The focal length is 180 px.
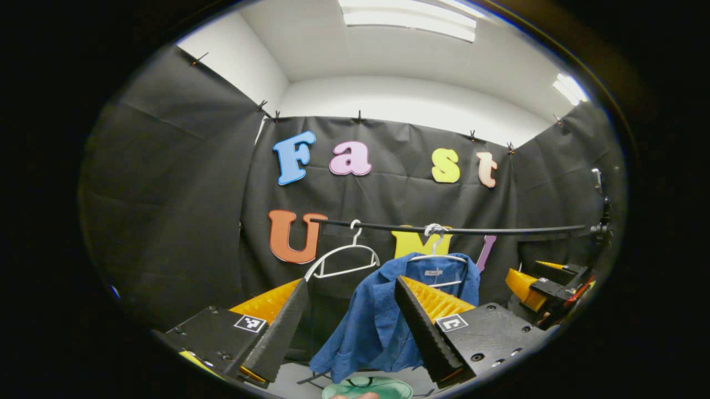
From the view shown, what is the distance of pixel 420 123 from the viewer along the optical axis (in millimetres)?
1067

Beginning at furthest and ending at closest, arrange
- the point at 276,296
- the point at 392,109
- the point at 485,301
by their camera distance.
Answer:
the point at 392,109, the point at 485,301, the point at 276,296

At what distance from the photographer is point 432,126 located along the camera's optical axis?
1057mm

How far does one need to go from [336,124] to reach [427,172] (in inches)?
25.30

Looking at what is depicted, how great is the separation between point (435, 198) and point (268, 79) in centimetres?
242.7

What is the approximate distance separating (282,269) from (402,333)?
68.1 cm

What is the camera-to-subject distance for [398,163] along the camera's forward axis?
0.929 m

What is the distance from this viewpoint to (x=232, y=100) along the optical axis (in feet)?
2.141

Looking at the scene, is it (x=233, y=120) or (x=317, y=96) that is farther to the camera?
(x=317, y=96)

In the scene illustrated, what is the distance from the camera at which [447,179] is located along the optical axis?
890 millimetres

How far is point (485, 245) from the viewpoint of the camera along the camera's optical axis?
0.786 meters

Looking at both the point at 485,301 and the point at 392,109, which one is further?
the point at 392,109

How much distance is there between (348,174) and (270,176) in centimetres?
42.7

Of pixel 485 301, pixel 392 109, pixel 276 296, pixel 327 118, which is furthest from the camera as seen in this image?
pixel 392 109

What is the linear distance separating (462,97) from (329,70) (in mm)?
1902

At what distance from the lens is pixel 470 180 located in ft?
2.894

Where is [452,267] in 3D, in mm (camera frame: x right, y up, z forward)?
(268, -196, 399)

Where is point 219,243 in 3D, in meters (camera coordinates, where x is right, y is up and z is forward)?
(-0.629, -0.210, 0.640)

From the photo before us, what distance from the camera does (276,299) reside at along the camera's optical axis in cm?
10.1

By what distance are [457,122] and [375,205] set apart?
1.698 m

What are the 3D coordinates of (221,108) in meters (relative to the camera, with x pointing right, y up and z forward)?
(-0.689, 0.562, 0.596)

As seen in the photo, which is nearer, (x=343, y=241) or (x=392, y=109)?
(x=343, y=241)

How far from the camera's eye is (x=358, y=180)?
2.941 ft
